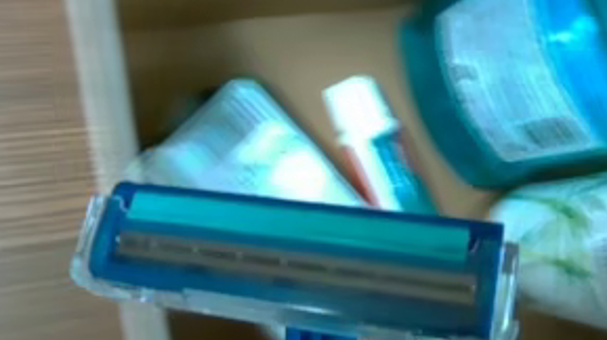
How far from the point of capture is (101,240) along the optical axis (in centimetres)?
9.1

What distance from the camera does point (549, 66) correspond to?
7.73 inches

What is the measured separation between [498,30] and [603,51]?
4.0cm

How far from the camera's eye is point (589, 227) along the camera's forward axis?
204mm

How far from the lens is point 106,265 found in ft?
0.293

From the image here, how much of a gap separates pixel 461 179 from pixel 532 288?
0.060 m

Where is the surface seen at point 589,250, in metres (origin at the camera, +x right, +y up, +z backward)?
(0.087, -0.025, -0.204)

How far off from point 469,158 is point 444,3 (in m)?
0.058

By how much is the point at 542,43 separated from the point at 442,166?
0.097 m

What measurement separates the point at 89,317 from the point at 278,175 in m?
0.089

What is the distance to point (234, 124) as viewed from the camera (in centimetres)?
23.8

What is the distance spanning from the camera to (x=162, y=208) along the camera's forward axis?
90 mm

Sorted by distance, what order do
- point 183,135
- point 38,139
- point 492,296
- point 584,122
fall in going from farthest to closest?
1. point 38,139
2. point 183,135
3. point 584,122
4. point 492,296

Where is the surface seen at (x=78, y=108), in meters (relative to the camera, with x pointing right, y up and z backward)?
(-0.083, 0.022, -0.258)

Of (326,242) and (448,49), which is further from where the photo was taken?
(448,49)

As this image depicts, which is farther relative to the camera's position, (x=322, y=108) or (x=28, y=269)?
(x=322, y=108)

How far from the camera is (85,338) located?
9.84 inches

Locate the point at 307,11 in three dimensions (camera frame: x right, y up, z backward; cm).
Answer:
(0.2, 6.2, -27.6)

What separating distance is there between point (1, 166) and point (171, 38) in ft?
0.256

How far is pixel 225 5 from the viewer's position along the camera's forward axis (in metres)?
0.255

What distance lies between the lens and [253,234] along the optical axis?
86 millimetres

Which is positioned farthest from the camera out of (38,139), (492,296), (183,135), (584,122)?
(38,139)

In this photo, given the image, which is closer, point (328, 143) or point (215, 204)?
point (215, 204)
